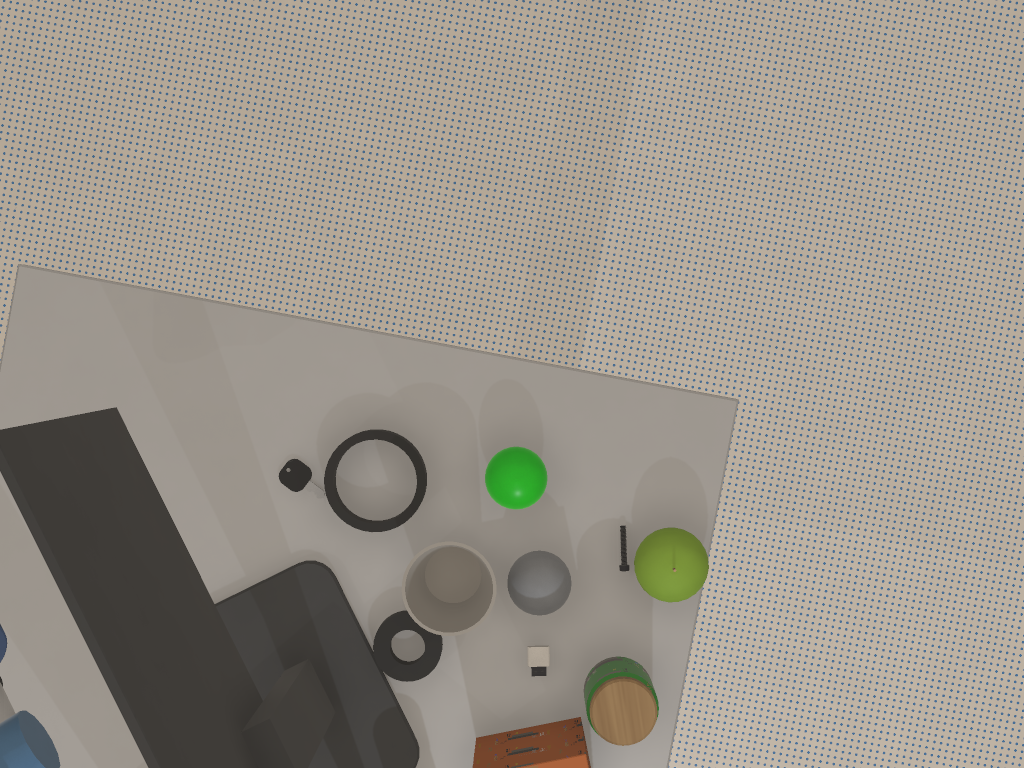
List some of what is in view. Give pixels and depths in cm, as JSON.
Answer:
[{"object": "ball", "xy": [516, 478], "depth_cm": 171.4}, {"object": "key", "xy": [299, 478], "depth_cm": 176.9}]

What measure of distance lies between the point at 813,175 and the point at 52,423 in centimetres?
144.2

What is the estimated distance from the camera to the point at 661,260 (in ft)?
8.541

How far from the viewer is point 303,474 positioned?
5.804 feet

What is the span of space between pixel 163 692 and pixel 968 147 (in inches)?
63.28

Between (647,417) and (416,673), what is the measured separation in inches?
12.38

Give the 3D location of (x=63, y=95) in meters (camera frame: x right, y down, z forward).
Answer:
(-0.605, -0.389, 2.603)

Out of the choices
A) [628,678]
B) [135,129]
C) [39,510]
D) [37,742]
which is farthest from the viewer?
[135,129]

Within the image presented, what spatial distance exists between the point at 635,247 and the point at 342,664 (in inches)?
39.31

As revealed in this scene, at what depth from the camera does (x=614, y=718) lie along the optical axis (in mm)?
1670

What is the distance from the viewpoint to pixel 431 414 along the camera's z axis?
1.770 m

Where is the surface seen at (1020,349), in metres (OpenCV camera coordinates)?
(0.686, -0.047, 2.603)

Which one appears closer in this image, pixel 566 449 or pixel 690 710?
pixel 566 449

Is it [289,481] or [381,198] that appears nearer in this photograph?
[289,481]

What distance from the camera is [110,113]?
102.49 inches

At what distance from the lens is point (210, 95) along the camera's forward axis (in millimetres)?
2602

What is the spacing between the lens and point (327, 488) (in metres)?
1.748

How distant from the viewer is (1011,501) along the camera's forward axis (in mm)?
2609
